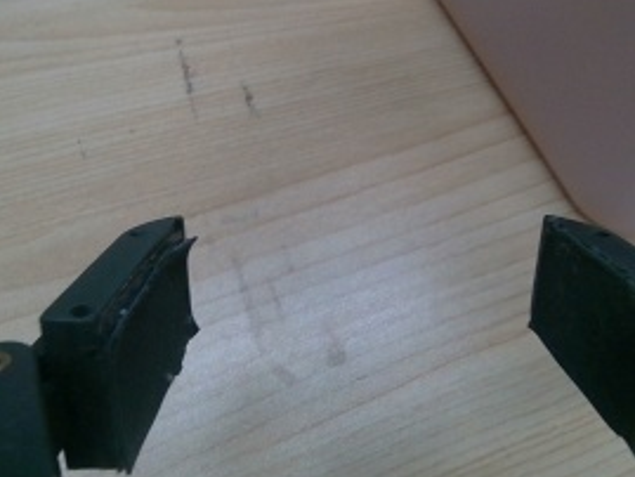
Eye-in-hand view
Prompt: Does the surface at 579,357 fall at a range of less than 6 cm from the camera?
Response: no

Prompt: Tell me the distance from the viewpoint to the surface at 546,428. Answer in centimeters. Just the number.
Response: 14.9

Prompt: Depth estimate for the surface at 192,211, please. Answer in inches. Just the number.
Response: 6.9

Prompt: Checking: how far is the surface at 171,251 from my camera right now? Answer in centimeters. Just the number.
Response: 9.1

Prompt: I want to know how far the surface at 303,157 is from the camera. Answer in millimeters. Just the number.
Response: 184

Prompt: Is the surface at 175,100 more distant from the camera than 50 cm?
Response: no

